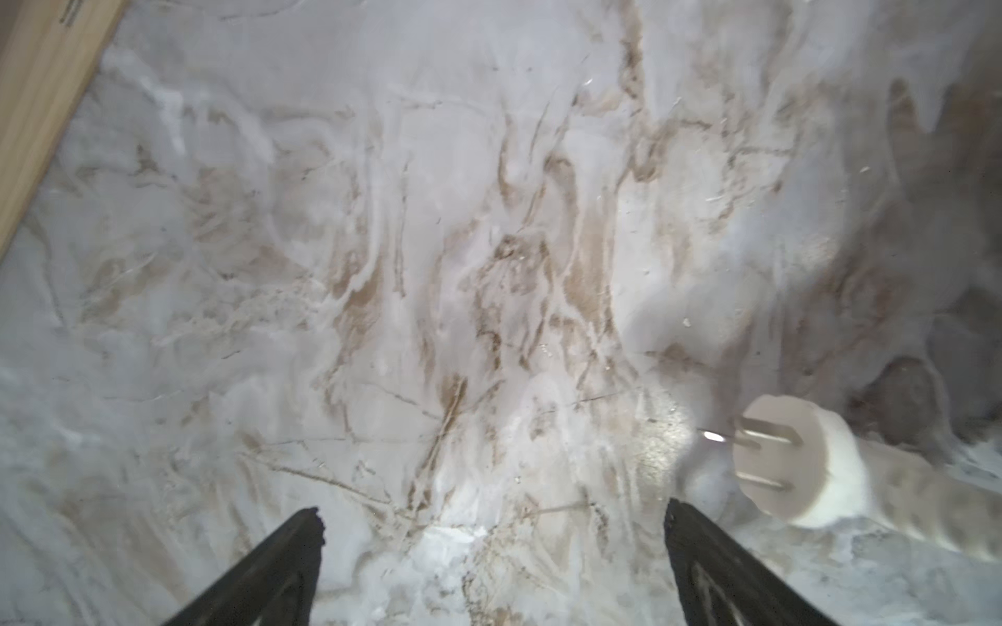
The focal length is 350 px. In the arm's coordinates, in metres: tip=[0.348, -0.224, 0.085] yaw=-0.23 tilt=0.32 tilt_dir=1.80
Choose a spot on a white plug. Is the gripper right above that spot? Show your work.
White plug: at (815, 477)
Spot straight below the gripper: (517, 410)
Offset right in the image ≈ 0.102 m
Offset up in the image ≈ 0.000 m
Image right, in the arm's axes = (cos(yaw), sin(yaw)) = (cos(-0.23), sin(-0.23)) = (0.974, -0.228)
Image up, in the arm's axes = (-sin(yaw), cos(yaw)) = (0.228, 0.974)
Move = offset right · image right + offset up · image up = 0.102 · (0.974, -0.228) + 0.000 · (0.228, 0.974) = (0.099, -0.023) m
Goal = tip + move = (0.348, -0.224) + (0.099, -0.023) = (0.447, -0.247) m
Length of the move = √(0.099² + (-0.023)²) = 0.102 m
Lined up (within 0.02 m)? 0.102 ≥ 0.02, so no
